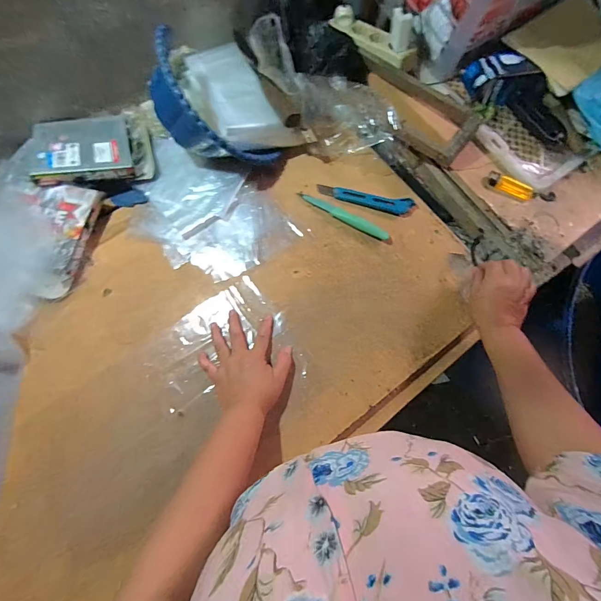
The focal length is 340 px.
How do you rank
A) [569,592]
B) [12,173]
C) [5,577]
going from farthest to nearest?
[12,173], [5,577], [569,592]

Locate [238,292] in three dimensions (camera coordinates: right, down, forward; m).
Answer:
(-0.094, -0.015, 0.548)

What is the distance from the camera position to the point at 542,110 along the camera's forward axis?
0.58 metres

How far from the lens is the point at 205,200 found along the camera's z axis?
588 millimetres

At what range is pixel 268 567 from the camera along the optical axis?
0.724 feet

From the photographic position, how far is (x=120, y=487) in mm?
465

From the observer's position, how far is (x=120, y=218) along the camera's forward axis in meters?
0.60

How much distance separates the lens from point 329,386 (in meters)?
0.50

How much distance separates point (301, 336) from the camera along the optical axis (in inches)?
20.28

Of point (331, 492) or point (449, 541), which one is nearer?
point (449, 541)

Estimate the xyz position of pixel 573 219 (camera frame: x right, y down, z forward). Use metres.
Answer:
(0.480, -0.143, 0.549)

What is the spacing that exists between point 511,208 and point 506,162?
9.9 cm

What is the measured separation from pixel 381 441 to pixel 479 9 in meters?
0.66

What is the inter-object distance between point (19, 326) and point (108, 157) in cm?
28.7

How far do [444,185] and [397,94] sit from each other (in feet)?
0.64

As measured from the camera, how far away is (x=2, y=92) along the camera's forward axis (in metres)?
0.55

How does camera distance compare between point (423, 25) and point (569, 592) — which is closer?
point (569, 592)

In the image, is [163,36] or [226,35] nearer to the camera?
[163,36]

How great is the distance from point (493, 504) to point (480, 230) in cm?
44.6

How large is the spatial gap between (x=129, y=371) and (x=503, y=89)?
0.78m

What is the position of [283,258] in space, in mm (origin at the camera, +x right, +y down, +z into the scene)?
(-24, -70, 557)

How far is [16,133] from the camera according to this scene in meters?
0.59

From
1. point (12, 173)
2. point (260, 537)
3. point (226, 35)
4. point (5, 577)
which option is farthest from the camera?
point (226, 35)
